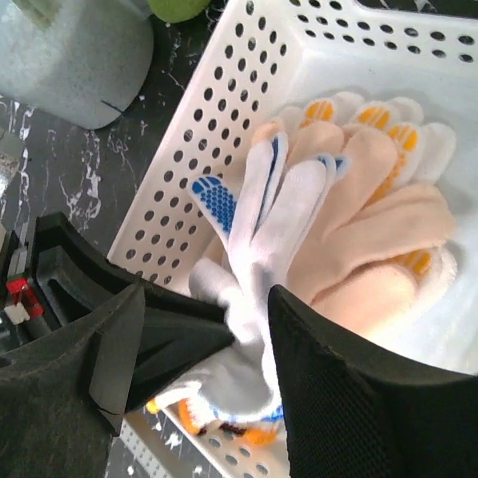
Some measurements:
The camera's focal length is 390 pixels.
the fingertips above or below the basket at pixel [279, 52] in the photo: Below.
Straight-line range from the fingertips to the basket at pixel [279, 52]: 224 mm.
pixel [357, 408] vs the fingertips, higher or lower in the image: Lower.
